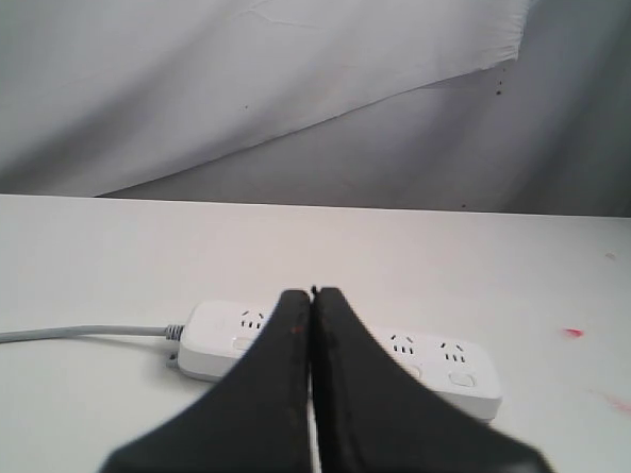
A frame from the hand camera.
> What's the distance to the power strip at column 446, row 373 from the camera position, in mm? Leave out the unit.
408
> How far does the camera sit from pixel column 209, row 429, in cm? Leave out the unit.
6.4
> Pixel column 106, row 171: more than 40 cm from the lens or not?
yep
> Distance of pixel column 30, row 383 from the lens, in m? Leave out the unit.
0.367
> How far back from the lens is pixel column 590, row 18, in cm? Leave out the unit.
74.9
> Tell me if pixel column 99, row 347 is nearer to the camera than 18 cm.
nope
